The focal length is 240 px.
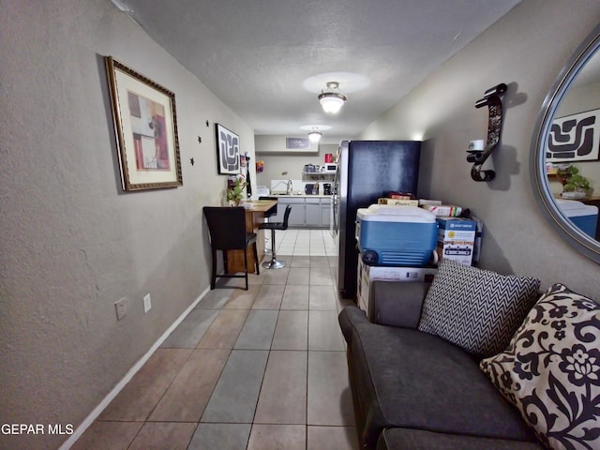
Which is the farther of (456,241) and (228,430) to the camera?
(456,241)

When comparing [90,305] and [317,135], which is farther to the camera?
[317,135]

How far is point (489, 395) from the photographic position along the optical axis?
0.92 metres

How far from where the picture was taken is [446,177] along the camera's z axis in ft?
6.49

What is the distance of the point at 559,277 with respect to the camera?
3.56ft

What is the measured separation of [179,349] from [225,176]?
2.20m

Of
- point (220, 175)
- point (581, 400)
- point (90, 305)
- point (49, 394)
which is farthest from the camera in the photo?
point (220, 175)

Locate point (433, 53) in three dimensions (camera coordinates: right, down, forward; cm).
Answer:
(105, -135, 188)

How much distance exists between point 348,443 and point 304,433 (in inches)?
8.5

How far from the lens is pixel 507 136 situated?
1.36 m

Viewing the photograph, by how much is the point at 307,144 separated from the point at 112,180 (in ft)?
16.0

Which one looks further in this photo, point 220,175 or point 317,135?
point 317,135

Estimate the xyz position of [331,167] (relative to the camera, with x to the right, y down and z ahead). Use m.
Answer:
(0.77, -1.41, 5.81)

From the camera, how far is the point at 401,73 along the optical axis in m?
2.25

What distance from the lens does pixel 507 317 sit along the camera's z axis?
1.09 m

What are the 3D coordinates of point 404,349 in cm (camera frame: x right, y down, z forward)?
(52, 61, 118)

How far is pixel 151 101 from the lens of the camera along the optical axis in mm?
1702

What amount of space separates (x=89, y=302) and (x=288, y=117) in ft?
12.0

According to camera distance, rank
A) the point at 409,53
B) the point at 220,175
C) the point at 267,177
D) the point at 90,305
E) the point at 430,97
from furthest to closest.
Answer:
the point at 267,177
the point at 220,175
the point at 430,97
the point at 409,53
the point at 90,305

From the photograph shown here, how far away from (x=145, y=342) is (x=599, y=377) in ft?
7.35

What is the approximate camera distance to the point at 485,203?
5.04 feet

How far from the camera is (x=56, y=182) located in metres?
1.06

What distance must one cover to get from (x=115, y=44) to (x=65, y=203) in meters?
1.00
